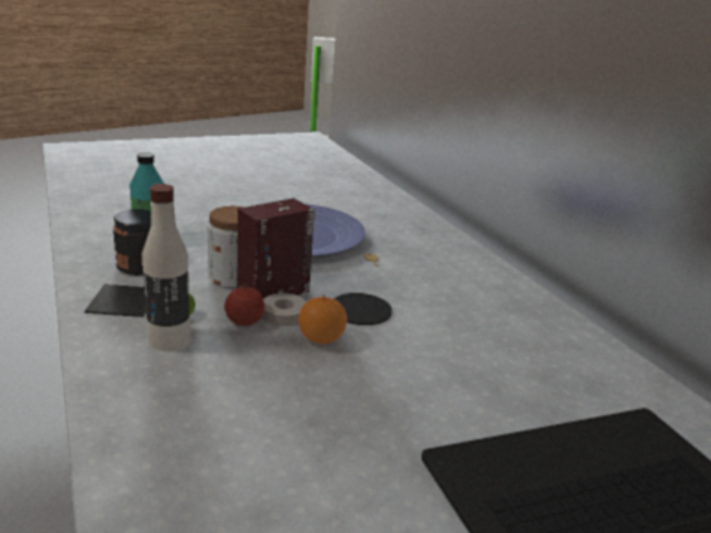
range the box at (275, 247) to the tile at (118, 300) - 0.261 metres
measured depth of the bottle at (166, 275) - 0.854 metres
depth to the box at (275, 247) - 1.014 metres
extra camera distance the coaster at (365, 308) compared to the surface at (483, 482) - 0.343 metres
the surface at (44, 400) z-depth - 1.772 metres
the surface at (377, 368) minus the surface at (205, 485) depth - 0.229 metres
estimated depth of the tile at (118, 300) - 1.010 metres
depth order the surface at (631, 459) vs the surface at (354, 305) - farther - The surface at (354, 305)
